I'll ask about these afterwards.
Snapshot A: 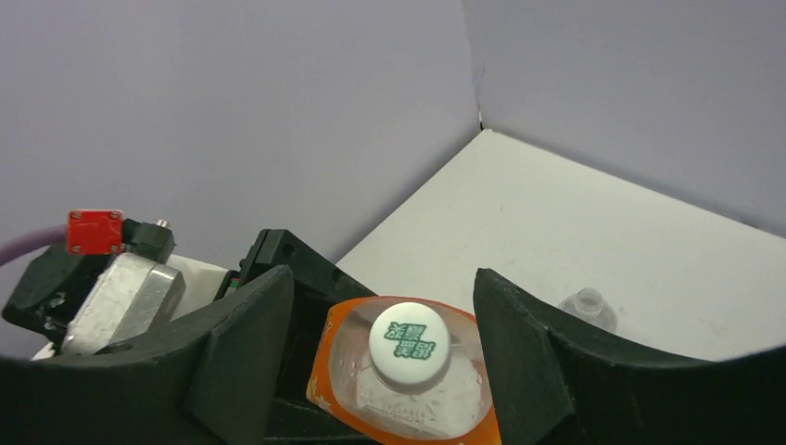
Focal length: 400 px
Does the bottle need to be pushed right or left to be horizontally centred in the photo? Left.
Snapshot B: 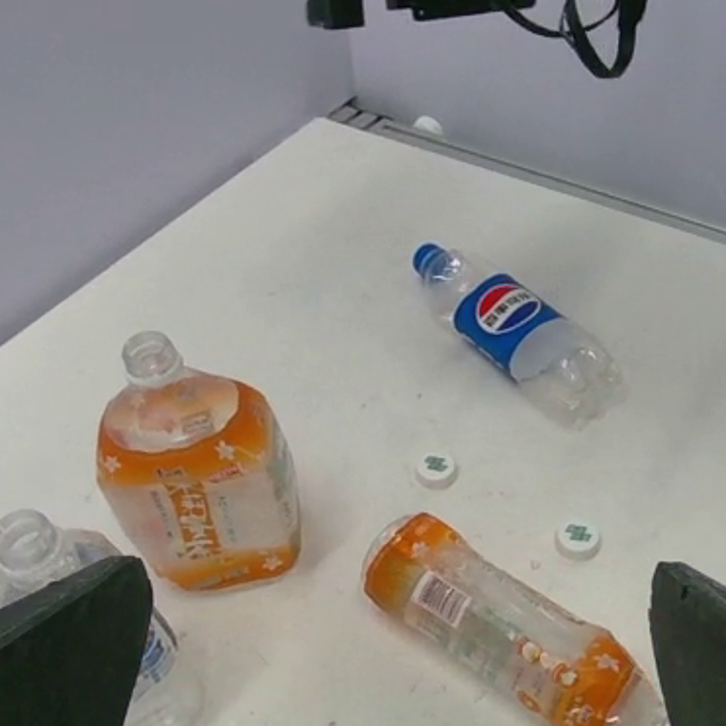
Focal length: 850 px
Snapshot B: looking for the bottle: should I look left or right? Left.
